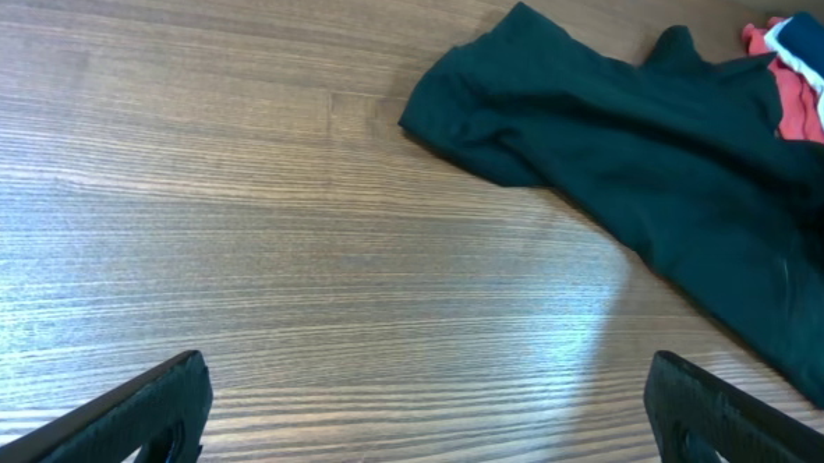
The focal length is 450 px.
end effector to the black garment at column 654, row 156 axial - 0.37 metres
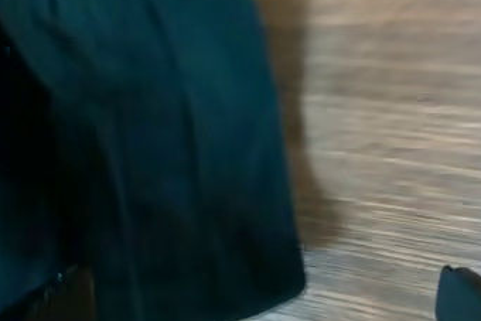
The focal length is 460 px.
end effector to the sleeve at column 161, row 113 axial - 0.06 metres
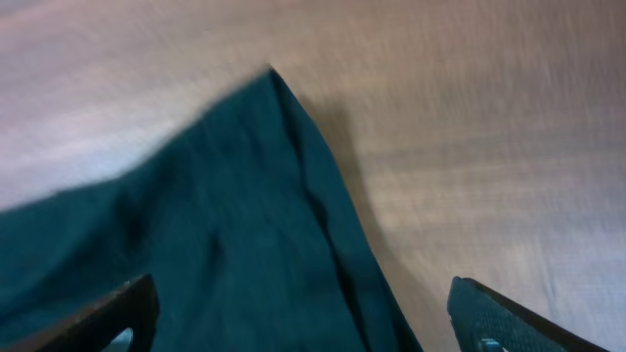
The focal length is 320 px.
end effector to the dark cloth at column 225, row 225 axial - 0.11 metres
